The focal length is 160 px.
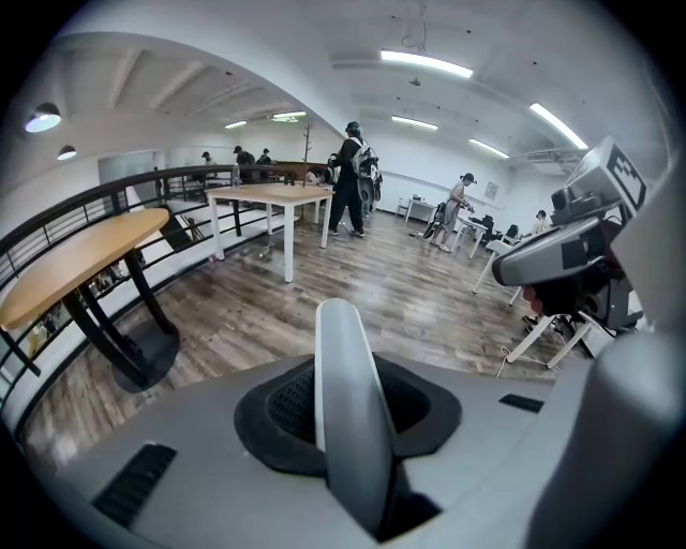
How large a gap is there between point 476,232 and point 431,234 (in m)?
3.260

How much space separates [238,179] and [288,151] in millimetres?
5626

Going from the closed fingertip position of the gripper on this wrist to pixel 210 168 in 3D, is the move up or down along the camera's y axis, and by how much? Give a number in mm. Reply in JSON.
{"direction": "up", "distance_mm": 1155}

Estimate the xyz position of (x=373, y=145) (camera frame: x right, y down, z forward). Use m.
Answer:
(1.028, -4.551, 4.778)

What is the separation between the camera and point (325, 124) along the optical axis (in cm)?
294.1

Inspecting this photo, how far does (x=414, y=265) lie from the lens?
2.237 m

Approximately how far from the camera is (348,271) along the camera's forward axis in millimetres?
1777

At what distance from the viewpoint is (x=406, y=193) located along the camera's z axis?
17.377ft

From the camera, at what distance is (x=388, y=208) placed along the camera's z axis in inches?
225.04

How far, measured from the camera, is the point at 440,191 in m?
4.929

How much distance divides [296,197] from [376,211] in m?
5.138

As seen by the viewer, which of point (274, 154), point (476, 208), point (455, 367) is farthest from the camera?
point (274, 154)

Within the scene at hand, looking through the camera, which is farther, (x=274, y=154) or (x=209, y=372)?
(x=274, y=154)

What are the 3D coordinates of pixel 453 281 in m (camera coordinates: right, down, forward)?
(1.551, 0.102, 2.041)

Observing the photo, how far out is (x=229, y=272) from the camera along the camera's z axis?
1.392m

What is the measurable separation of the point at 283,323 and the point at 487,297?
8.285 feet

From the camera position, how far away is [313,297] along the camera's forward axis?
1329 millimetres

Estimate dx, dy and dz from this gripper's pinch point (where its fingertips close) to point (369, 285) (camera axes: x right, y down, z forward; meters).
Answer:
(0.244, 0.063, 1.511)

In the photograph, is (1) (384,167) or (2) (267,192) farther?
(1) (384,167)

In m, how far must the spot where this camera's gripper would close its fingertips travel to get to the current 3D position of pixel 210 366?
1.053

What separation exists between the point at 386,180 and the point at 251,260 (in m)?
5.499

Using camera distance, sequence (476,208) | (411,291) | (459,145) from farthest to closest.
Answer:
1. (476,208)
2. (459,145)
3. (411,291)

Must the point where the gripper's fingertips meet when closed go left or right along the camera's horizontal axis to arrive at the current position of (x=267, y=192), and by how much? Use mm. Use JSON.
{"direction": "left", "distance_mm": 625}

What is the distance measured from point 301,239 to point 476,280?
286.1cm

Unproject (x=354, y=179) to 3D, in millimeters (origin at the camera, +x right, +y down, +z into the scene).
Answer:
(152, -1455, 2276)

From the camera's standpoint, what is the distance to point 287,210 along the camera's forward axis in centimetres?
109.4
